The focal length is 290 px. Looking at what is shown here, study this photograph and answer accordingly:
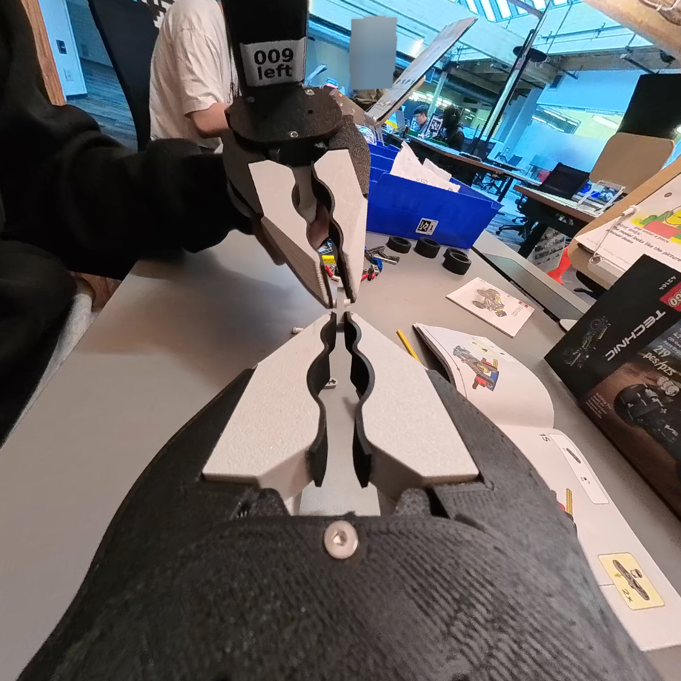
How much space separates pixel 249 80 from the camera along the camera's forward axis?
0.184 m

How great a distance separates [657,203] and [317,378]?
53.0 cm

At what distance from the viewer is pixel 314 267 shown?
0.512ft

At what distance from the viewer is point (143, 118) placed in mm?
1064

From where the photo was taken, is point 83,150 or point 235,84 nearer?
point 83,150

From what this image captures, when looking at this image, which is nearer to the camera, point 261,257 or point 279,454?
point 279,454

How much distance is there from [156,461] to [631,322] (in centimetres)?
37.6

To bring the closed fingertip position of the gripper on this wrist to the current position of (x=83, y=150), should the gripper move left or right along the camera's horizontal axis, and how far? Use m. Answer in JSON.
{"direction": "left", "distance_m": 0.218}

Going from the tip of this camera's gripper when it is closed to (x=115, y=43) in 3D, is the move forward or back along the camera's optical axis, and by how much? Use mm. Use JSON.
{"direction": "forward", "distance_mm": 784}

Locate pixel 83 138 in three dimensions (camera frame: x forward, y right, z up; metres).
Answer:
(0.244, -0.219, 0.172)

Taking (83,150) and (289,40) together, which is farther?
(83,150)

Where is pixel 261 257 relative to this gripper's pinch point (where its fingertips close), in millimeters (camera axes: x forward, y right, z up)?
(210, -100, 91)

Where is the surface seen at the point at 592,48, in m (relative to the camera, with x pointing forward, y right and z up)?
(4.812, 4.244, 4.920)

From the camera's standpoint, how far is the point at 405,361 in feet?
0.322

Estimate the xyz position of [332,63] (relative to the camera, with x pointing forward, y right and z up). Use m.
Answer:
(4.870, -0.142, 4.724)

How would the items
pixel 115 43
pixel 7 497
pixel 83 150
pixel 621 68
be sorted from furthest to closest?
pixel 621 68
pixel 115 43
pixel 83 150
pixel 7 497

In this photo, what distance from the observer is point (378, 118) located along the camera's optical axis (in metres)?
1.161

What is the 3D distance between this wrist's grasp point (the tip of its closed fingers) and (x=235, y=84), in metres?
1.427

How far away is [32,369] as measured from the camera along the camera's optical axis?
0.645 ft

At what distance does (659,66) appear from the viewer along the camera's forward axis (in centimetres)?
470.7

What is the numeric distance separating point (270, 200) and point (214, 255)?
0.651 feet

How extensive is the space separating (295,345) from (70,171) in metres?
0.280

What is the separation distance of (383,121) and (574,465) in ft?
4.422

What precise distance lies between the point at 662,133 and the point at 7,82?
88.62 inches

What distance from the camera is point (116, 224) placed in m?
0.251

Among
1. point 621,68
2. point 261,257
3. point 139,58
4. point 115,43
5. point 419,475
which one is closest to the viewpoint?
point 419,475

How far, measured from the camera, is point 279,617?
4.1 centimetres
